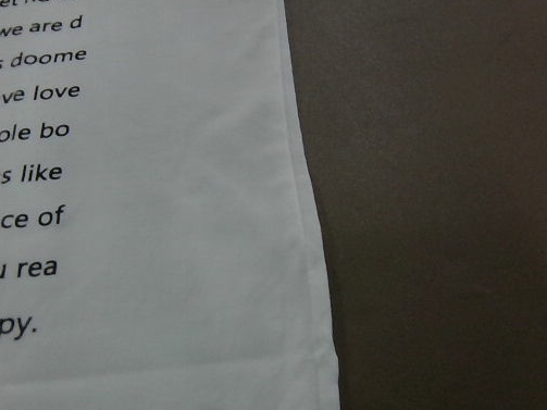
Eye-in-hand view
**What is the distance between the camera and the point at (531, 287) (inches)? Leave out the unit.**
7.3

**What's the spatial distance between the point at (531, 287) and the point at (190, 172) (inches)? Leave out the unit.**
5.5

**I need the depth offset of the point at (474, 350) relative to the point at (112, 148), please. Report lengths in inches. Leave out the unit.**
-1.7

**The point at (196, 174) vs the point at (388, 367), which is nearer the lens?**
point at (388, 367)

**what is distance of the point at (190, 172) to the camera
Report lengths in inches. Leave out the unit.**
8.4

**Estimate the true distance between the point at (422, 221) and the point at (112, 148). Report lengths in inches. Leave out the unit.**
5.3

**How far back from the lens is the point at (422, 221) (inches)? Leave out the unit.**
7.9

